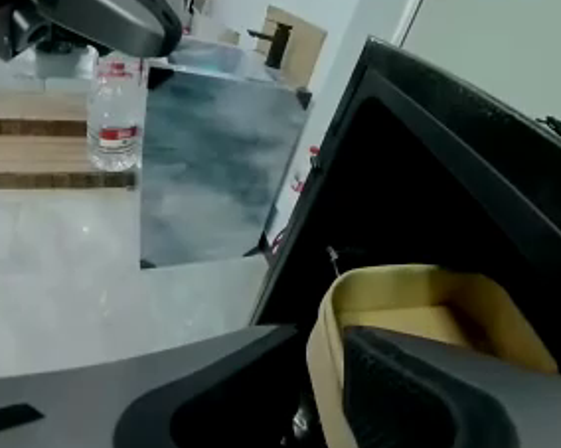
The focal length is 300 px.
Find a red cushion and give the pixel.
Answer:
No red cushion in view, so I can't say.
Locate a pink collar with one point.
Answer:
I don't see any pink collar in this image.
Roughly how far is the spot at pixel column 356, row 58 from the spot at pixel column 354, row 81 in the actual scene (centimeters)? Roughly is fine. Tell me briefly.
Answer:
About 86 cm, straight-line.
In this picture, how far from the camera is the container at column 429, row 308 (centimeters)? Roughly is fine. Tell me briefly.
Answer:
Its depth is about 21 cm.
